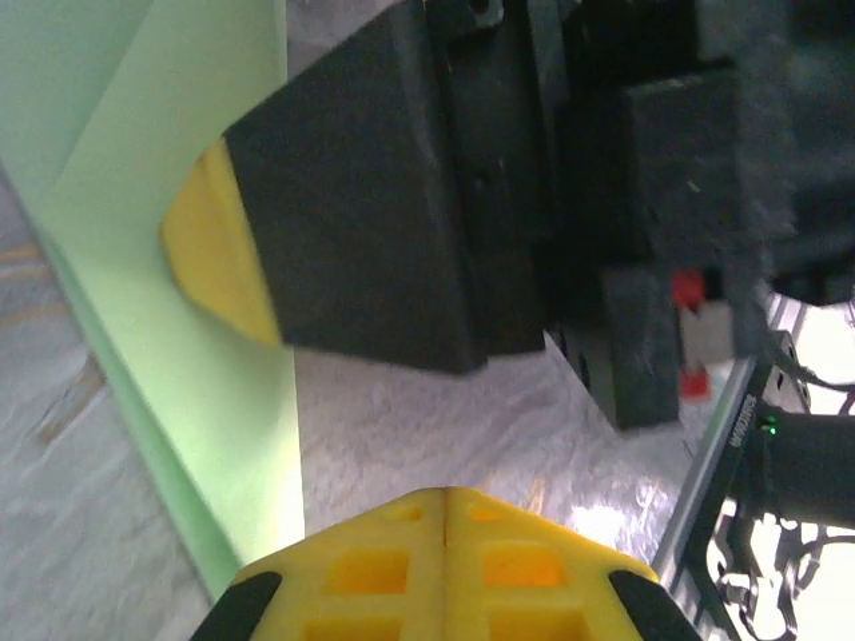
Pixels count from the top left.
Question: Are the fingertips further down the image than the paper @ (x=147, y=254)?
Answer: Yep.

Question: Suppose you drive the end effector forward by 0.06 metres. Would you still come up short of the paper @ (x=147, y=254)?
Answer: Nope.

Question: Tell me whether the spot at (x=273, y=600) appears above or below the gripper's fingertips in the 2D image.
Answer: Below.

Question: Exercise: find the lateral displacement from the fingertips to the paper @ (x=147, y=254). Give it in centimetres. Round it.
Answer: 6 centimetres to the left.

